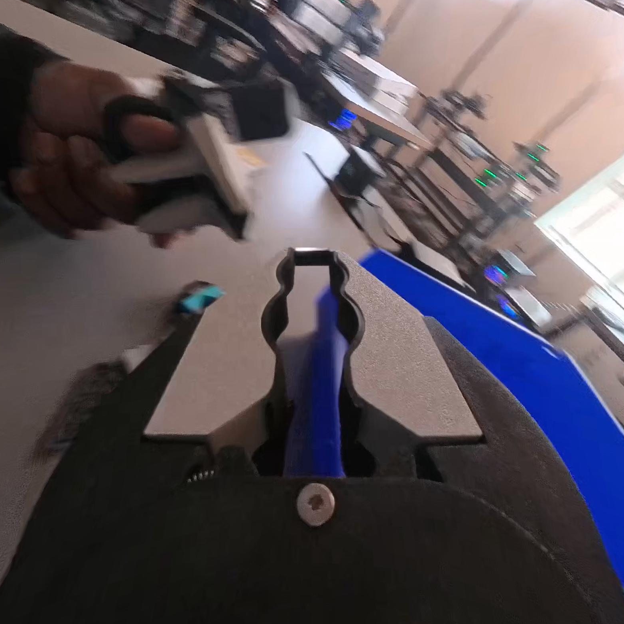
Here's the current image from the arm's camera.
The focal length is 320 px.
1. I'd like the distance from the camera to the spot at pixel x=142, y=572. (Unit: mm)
47
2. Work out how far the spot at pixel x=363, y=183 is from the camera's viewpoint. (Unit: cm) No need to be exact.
57
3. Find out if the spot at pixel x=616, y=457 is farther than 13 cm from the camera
yes
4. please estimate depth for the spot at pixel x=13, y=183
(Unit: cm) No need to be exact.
18
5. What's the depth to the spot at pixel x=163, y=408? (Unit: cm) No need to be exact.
7
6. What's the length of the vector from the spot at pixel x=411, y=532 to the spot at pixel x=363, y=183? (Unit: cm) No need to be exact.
59
